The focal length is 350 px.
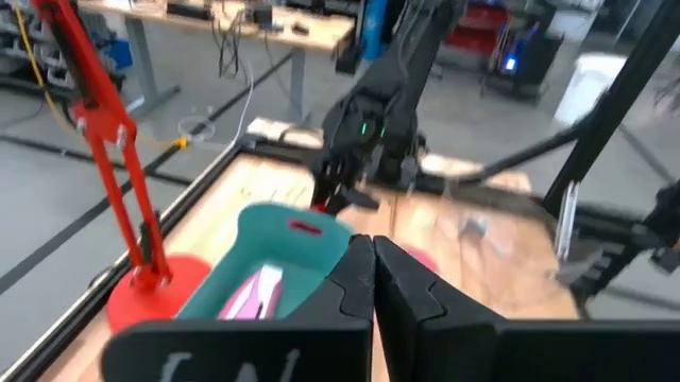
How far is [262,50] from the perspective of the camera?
3.53 metres

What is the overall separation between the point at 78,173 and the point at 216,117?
103.8 centimetres

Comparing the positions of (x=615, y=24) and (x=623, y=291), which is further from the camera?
(x=615, y=24)

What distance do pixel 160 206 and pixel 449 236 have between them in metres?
1.70

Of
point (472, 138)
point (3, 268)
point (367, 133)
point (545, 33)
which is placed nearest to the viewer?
point (367, 133)

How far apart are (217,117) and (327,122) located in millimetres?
2471

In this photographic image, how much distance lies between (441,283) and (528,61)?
444.1 cm

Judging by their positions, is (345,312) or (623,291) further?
(623,291)

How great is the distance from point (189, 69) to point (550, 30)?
3799 millimetres

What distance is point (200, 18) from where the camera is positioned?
6.607ft

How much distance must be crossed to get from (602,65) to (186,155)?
12.402ft

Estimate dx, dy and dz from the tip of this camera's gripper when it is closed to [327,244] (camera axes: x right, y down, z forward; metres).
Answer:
(-0.033, 0.057, 0.413)

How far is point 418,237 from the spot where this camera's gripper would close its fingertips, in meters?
0.59

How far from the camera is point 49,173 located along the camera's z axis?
6.481ft

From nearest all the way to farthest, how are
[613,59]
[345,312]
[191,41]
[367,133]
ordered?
[345,312], [367,133], [613,59], [191,41]

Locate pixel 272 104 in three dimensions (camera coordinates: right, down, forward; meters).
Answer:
(-0.615, -0.785, 3.004)

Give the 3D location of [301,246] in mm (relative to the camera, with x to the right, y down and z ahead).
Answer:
(-66, 83, 544)

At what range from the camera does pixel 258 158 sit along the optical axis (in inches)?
32.44

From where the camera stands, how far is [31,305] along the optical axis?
4.457 feet

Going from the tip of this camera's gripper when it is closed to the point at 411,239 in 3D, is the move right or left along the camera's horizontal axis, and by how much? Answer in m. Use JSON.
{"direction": "right", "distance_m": 0.125}

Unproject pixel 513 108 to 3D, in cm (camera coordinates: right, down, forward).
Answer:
(183.6, -92.1, 367.8)

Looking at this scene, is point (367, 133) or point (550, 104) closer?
point (367, 133)

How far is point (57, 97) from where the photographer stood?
2.55 meters

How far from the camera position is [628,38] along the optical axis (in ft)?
12.81

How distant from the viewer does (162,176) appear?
2.08m

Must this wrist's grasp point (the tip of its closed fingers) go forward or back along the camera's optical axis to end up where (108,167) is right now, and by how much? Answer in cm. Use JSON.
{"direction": "forward", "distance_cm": 25.1}

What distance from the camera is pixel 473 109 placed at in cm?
351.8
